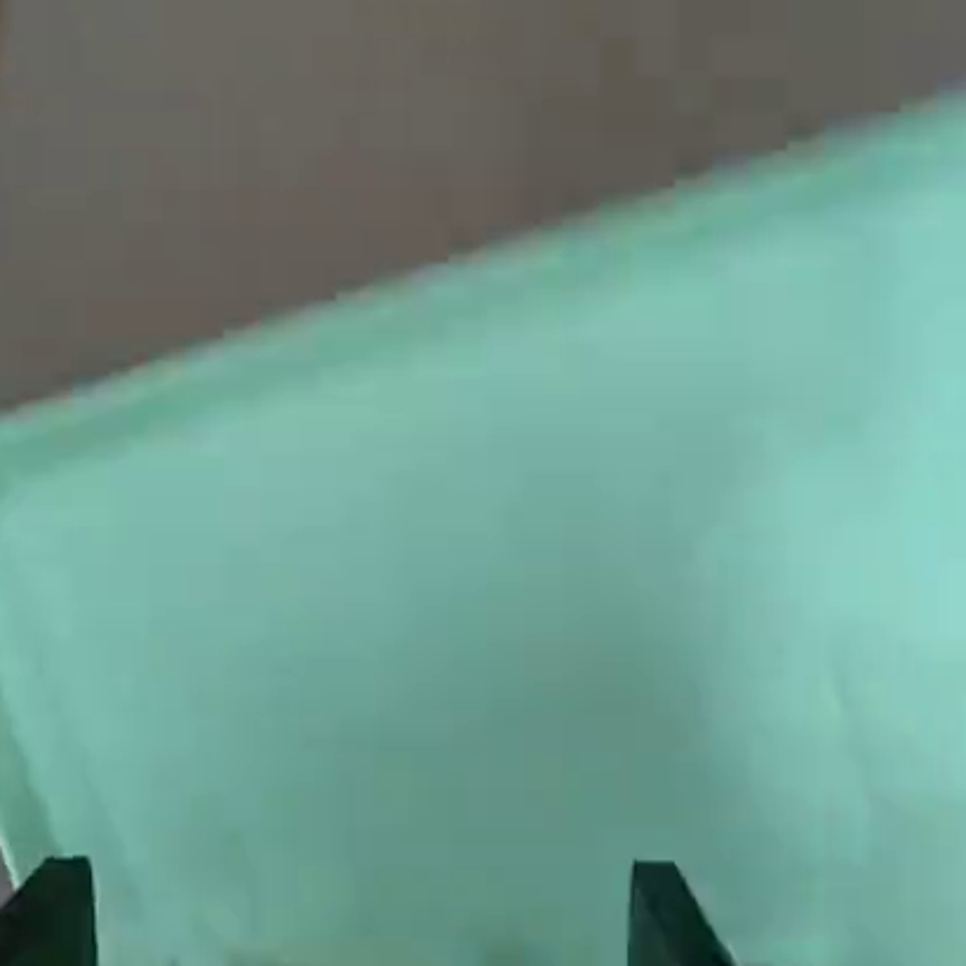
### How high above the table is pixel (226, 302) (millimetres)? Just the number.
0

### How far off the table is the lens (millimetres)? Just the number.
236

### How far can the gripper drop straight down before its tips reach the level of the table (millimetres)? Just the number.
85

